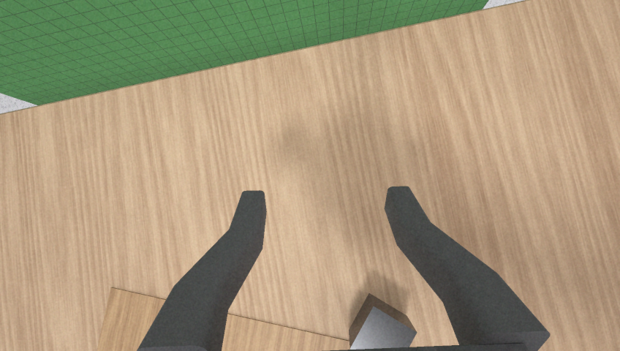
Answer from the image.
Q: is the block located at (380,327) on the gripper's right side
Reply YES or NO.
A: YES
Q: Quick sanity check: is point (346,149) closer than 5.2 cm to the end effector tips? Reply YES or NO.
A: NO
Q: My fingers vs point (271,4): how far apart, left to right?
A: 4.3 cm to the left
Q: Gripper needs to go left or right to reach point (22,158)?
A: left
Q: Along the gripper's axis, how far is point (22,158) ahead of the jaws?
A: 11.1 cm
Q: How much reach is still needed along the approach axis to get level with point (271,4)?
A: 36.8 cm
